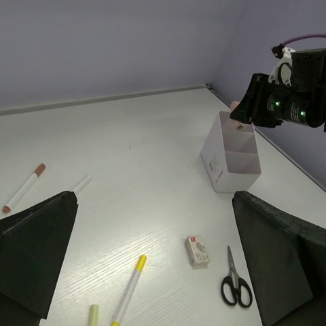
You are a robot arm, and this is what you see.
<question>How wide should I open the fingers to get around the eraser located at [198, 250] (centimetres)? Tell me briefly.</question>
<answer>The eraser located at [198, 250] is roughly 3.4 cm across.</answer>
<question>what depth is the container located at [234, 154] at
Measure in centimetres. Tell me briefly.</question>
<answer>The distance between the lens and the container located at [234, 154] is 61.0 cm.</answer>
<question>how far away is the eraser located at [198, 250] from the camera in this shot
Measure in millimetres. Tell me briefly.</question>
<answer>From where the picture was taken, the eraser located at [198, 250] is about 497 mm away.</answer>
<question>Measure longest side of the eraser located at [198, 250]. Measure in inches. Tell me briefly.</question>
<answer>At its longest, the eraser located at [198, 250] measures roughly 2.3 in.</answer>
